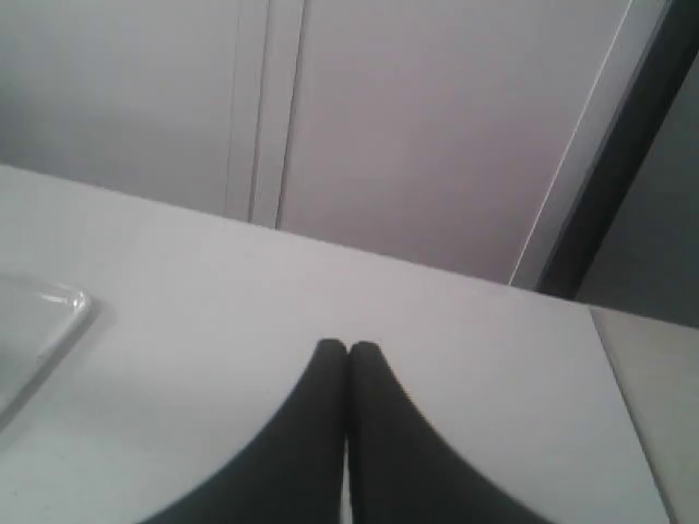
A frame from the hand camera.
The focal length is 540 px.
sensor-to-tray located at (49, 311) distance:
52.7 cm
the spot at pixel (417, 198) depth estimate:
113.3 cm
the spot at pixel (275, 272) depth value:
64.6 cm
estimated depth of the spot at pixel (22, 354):
47.9 cm
depth at the spot at pixel (340, 104):
107.1 cm
distant one of the spot at pixel (462, 217), the spot at pixel (672, 392):
the spot at pixel (462, 217)
